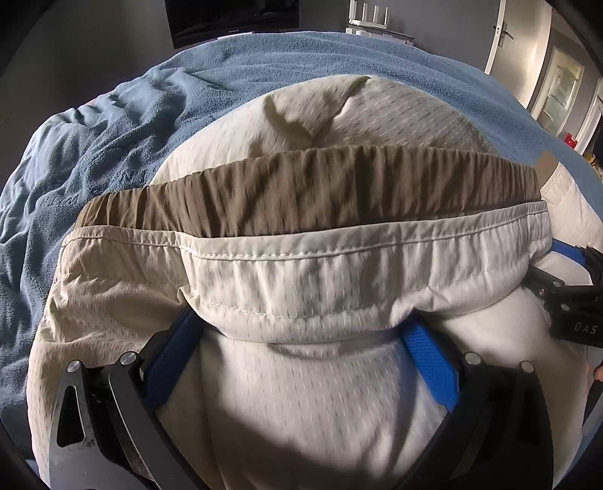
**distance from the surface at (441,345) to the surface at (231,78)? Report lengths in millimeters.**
404

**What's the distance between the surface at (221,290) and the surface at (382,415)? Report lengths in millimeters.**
85

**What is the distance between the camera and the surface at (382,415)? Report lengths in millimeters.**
71

